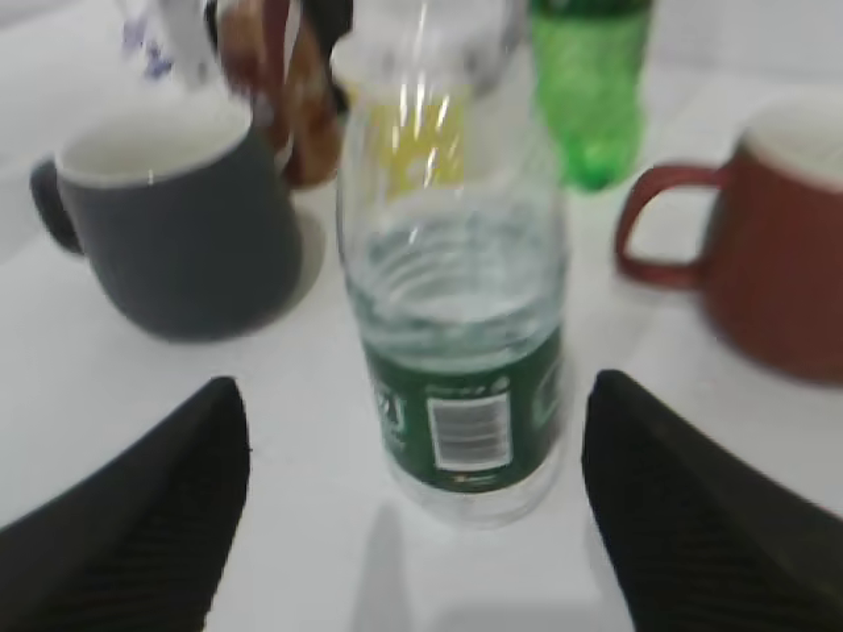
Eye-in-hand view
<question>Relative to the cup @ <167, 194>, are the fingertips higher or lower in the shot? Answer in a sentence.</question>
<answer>In the shot, the fingertips appear lower than the cup @ <167, 194>.</answer>
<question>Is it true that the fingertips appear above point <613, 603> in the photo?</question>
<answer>Yes.</answer>
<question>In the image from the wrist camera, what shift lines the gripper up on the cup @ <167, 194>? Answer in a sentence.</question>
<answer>The planar move that aligns the end effector with the cup @ <167, 194> is 86 mm left and 10 mm up.</answer>
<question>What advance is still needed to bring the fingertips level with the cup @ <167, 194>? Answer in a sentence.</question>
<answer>The approach depth from the fingertips to the cup @ <167, 194> is about 126 mm.</answer>
